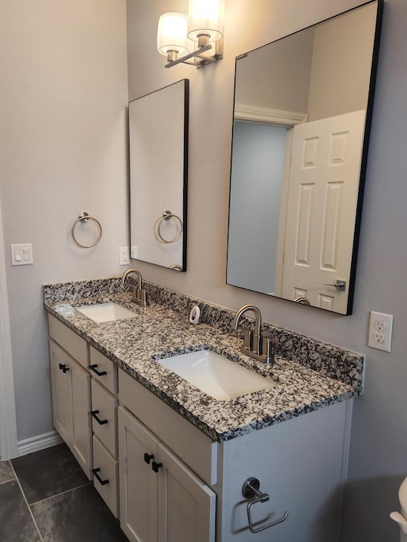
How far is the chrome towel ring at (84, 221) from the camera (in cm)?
246.3
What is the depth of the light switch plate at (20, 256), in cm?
231.4
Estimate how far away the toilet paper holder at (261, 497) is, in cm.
119.0
